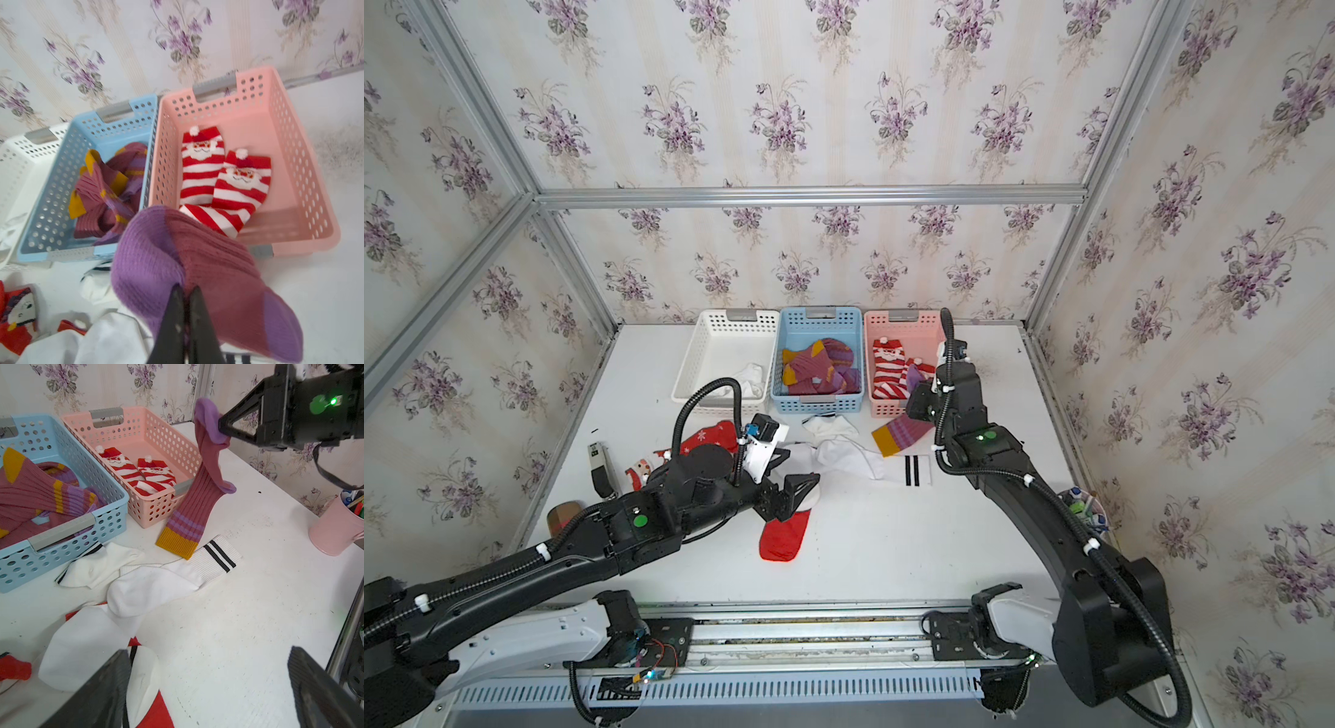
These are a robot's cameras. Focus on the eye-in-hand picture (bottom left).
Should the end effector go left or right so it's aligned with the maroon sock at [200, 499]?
Left
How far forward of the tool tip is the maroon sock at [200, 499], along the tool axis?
29.7 centimeters
